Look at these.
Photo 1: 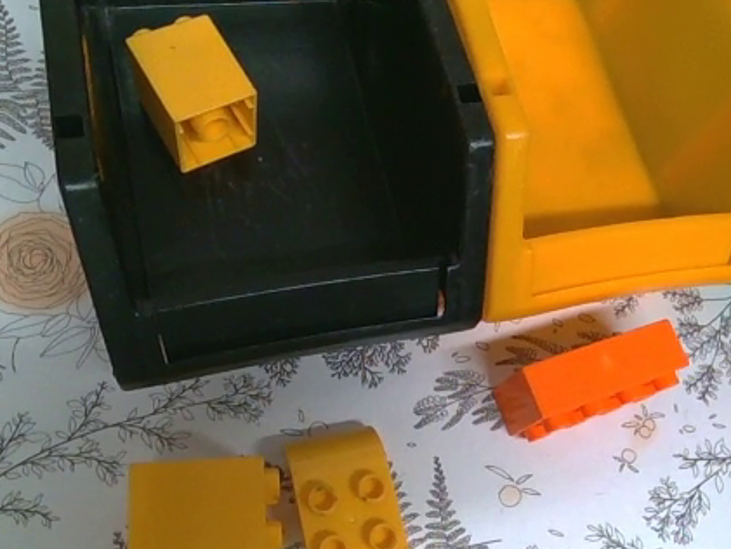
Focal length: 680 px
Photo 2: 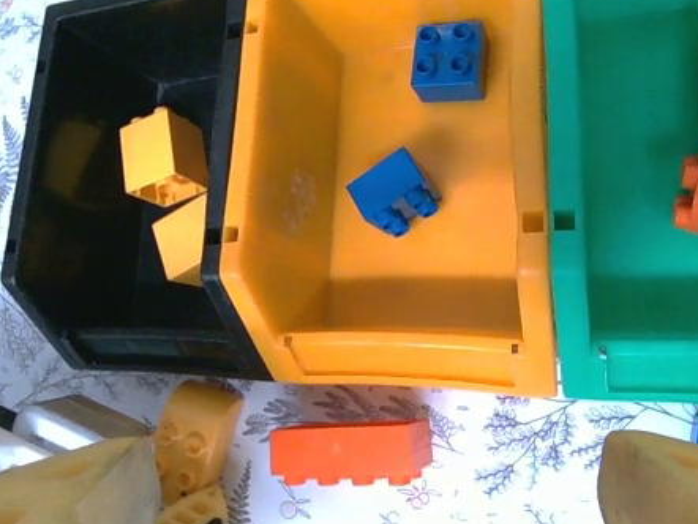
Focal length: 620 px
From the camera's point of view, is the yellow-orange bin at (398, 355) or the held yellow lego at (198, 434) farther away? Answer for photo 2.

held yellow lego

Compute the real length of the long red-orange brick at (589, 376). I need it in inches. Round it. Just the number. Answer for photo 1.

3

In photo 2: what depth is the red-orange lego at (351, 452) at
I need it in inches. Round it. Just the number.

10

